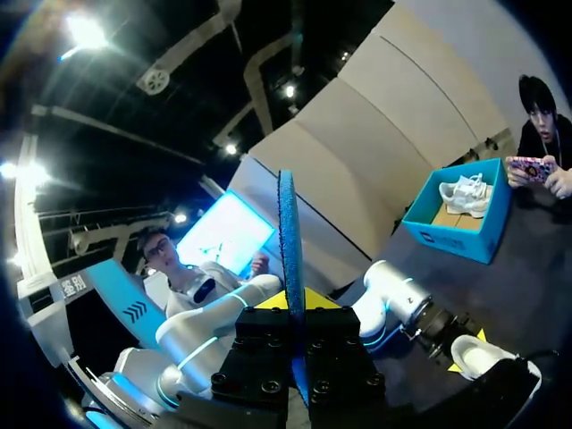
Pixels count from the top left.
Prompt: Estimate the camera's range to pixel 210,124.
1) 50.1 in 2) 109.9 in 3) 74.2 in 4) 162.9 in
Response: 4) 162.9 in

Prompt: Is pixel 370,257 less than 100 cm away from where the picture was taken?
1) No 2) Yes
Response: 1) No

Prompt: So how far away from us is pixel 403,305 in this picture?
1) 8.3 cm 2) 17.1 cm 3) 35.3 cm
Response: 3) 35.3 cm

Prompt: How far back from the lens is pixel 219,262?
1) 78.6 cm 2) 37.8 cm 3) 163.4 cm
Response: 3) 163.4 cm

